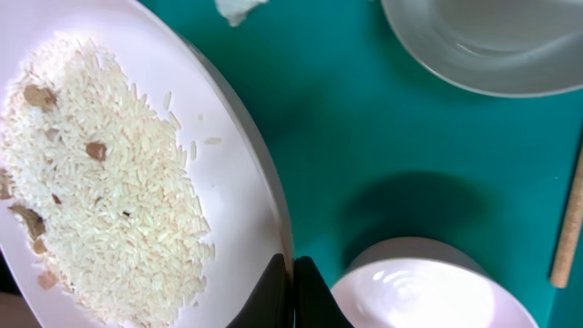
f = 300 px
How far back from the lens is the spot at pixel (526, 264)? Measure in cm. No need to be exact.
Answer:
That's 18 cm.
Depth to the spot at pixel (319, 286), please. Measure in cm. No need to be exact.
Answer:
About 7 cm.
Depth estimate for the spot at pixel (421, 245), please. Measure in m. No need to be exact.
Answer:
The depth is 0.18 m.
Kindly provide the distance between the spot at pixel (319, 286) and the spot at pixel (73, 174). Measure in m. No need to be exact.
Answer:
Estimated: 0.12 m.
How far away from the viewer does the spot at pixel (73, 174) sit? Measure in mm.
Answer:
Estimated at 129 mm.
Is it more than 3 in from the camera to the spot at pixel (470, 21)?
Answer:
yes
